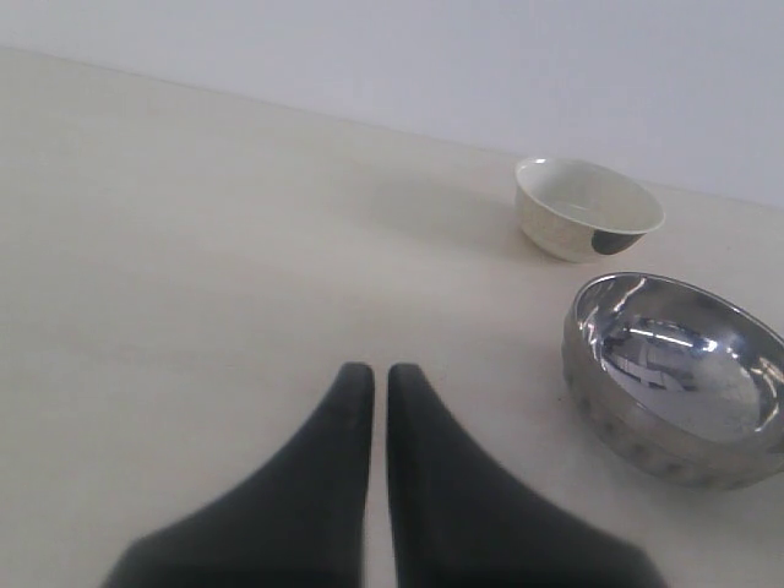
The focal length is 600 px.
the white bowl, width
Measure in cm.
That'd be about 11.6 centimetres.

